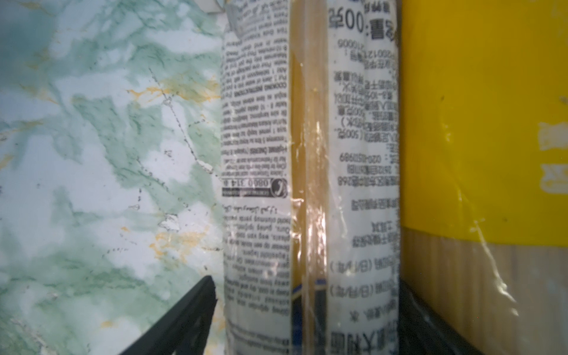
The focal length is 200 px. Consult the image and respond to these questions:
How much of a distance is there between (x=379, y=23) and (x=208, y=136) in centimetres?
9.7

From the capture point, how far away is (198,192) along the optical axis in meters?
0.11

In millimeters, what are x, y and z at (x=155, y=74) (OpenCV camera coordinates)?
(-87, -55, 118)

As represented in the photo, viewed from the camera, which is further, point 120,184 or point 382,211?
point 120,184

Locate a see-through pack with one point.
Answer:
[310, 138]

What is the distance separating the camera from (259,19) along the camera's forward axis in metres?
0.08

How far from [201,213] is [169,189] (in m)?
0.02

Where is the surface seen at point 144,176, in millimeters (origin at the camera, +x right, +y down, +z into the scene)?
(-91, 2, 116)

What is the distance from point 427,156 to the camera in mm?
77

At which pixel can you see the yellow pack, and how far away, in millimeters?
(476, 123), 71 millimeters

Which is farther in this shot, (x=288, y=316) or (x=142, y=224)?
(x=142, y=224)

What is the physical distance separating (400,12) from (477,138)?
0.06m

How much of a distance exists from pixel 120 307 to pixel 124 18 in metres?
0.16

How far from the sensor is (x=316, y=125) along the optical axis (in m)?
0.07

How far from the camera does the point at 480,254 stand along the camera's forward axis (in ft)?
0.22

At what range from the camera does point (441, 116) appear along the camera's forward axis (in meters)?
0.07

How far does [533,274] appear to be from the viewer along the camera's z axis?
6.4 cm

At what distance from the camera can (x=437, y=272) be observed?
0.243ft

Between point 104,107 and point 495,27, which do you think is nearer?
point 495,27
